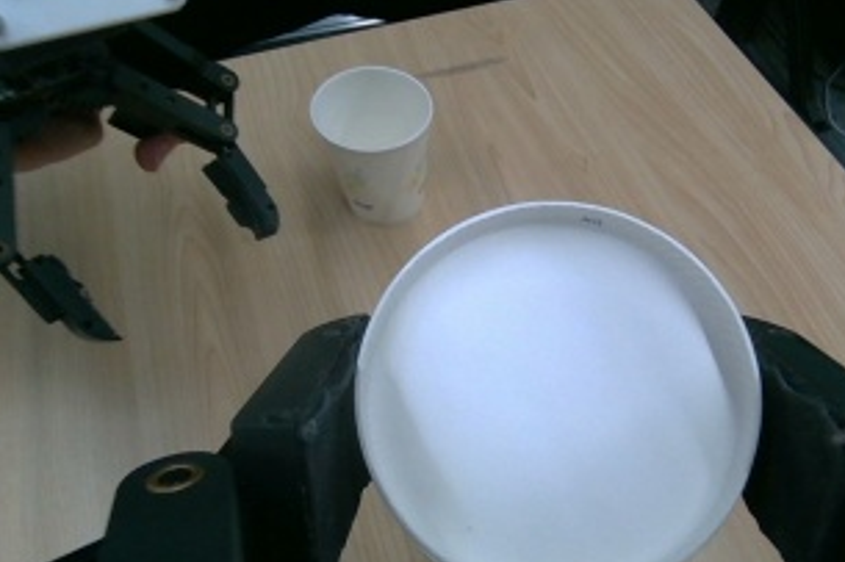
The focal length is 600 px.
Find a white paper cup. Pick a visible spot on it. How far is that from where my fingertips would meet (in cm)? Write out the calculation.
Where the fingertips would meet: at (542, 361), depth ≈ 11.2 cm
White paper cup: at (372, 109), depth ≈ 39.4 cm
Ahead = object depth - fingertip depth = 39.4 - 11.2 = 28.2 cm
Right of the fingertips ≈ -8.9 cm
Down from the fingertips ≈ -14.9 cm
Straight-line distance = √(ahead² + right² + down²) = √(28.2² + (-8.9)² + (-14.9)²) = 33.1 cm
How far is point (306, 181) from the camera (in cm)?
43.1
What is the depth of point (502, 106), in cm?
47.6
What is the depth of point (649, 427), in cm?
8.1
